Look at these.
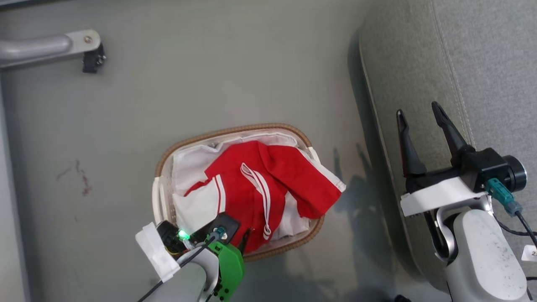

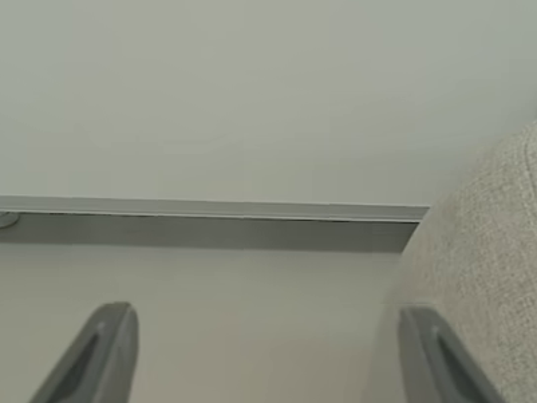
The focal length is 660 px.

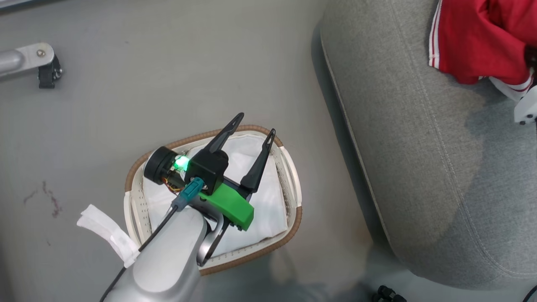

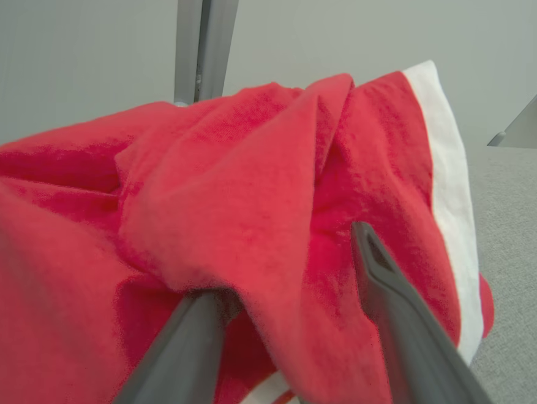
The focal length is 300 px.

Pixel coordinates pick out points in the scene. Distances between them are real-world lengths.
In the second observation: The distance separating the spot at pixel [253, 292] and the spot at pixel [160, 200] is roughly 132 mm.
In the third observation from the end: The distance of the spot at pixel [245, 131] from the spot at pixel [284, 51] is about 84 mm.
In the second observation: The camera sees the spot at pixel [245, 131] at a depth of 610 mm.
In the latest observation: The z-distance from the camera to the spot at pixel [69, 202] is 111 mm.
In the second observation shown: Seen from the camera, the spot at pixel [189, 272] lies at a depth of 686 mm.
